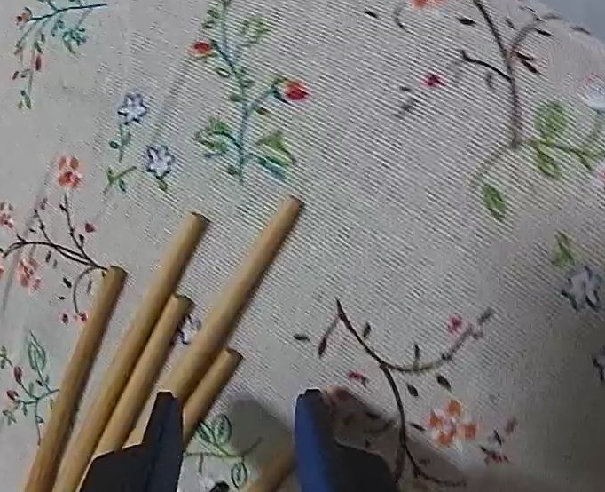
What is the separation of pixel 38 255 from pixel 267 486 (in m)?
0.099

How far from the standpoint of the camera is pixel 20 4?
6.36 inches

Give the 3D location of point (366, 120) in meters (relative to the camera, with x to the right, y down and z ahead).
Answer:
(0.015, -0.029, 0.122)

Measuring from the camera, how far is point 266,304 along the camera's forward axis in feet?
0.435

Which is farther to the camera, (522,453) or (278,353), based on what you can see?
(278,353)

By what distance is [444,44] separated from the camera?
0.115m

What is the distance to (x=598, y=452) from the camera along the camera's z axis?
4.12 inches

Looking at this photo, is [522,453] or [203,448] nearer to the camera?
[522,453]

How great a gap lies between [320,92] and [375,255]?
0.040 m

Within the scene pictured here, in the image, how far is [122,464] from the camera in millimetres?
89

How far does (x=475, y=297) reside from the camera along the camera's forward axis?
115 mm

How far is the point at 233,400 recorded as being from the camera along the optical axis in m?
0.136

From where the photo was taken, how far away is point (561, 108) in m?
0.106

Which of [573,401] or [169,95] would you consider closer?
[573,401]

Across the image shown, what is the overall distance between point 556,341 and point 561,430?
2.0 cm

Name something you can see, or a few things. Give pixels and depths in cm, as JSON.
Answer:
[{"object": "floral tablecloth", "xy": [427, 115], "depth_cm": 11.7}]

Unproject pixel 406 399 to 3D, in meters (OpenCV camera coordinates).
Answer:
(0.024, 0.035, 0.121)
